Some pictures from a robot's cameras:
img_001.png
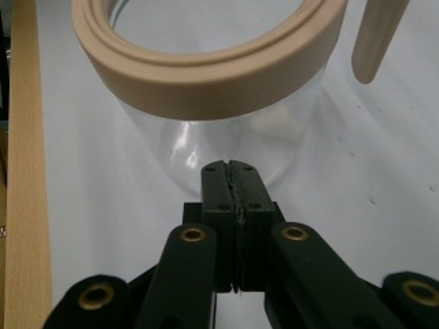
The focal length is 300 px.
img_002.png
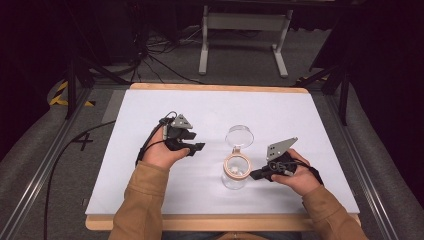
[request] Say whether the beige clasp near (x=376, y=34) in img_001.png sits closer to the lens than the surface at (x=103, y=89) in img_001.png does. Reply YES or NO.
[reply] YES
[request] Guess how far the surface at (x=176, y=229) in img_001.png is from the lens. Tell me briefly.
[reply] Close to 72 mm.
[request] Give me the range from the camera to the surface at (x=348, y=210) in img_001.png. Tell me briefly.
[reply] About 145 mm.
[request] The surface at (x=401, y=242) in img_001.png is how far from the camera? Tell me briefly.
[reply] It's roughly 137 mm from the lens.
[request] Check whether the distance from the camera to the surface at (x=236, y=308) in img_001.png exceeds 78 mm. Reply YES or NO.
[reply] YES
